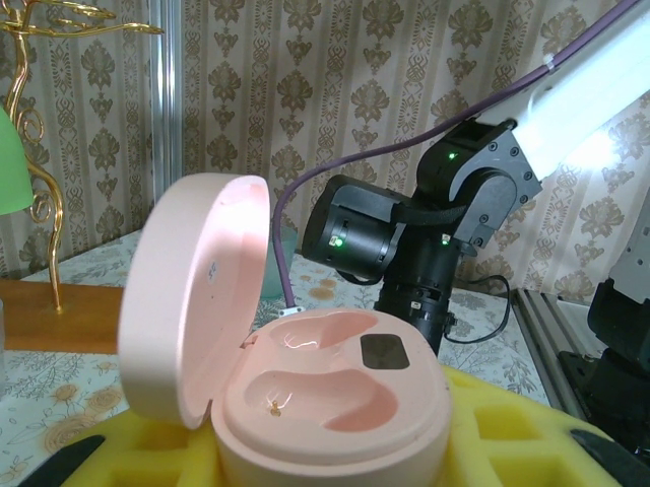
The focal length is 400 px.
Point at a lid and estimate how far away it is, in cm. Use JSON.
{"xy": [177, 289], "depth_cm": 4.7}
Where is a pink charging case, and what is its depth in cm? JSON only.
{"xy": [330, 396], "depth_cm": 6.2}
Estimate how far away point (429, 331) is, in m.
0.296
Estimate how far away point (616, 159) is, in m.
0.634
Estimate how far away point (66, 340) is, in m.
0.424
